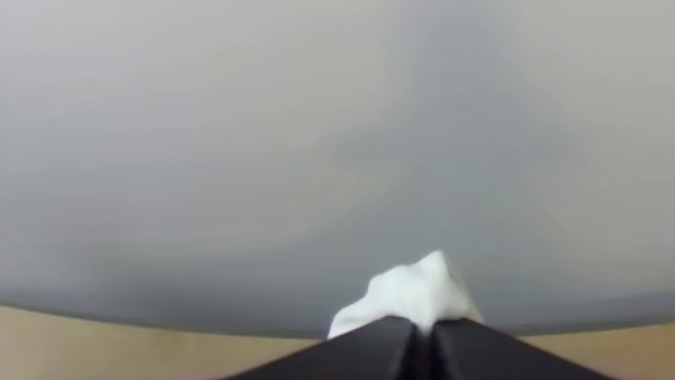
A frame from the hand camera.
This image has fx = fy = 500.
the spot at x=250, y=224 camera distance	44.9 centimeters
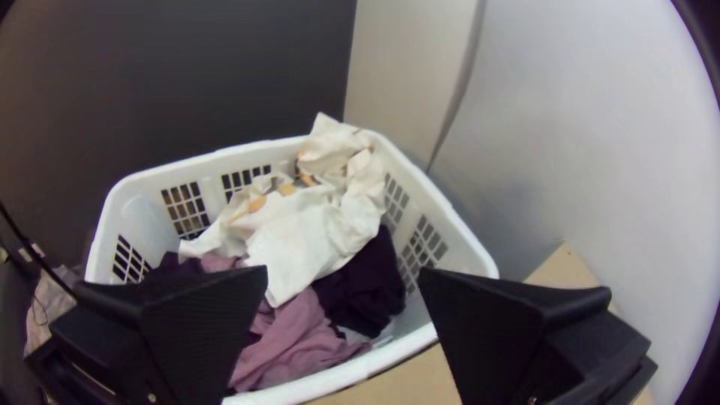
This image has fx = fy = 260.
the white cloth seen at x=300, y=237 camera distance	36.5 centimeters
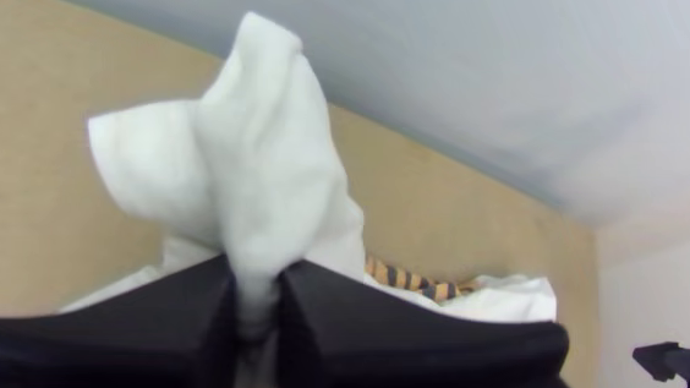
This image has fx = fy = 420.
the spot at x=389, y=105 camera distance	50.9 centimeters
